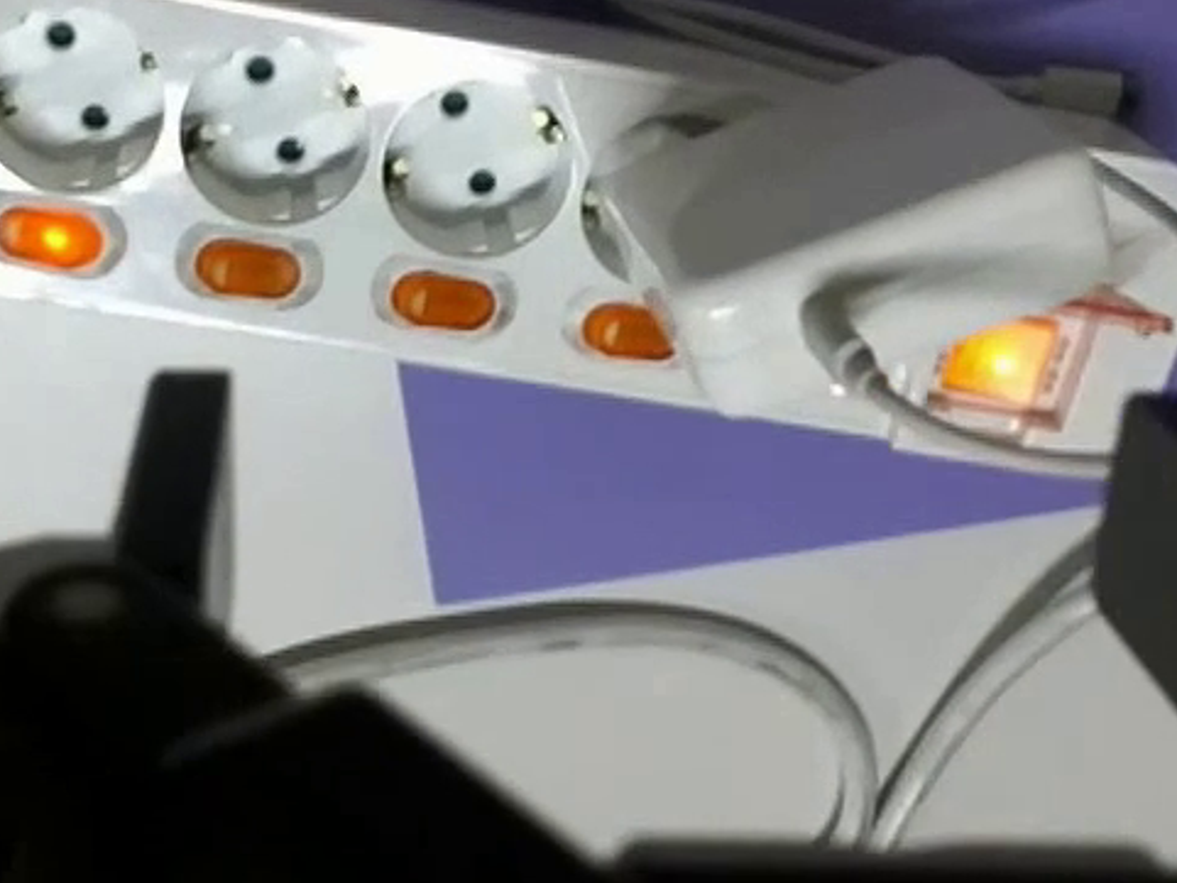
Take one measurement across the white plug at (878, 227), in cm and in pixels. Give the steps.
Physical size ≈ 7.3 cm
Edges: (664, 309), (1085, 149)
Size in pixels = sqrt((1085 - 664)^2 + (309 - 149)^2) = 450 px
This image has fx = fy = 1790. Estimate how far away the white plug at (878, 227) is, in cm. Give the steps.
Distance from the camera = focal length * physical size / size in pixels = 1790 * 7.3 / 450 = 29.0 cm
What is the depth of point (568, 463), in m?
0.443
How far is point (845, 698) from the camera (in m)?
0.468
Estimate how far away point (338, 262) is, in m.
0.380
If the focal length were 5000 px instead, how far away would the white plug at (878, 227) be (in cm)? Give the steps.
Distance from the camera = focal length * physical size / size in pixels = 5000 * 7.3 / 450 = 81.1 cm
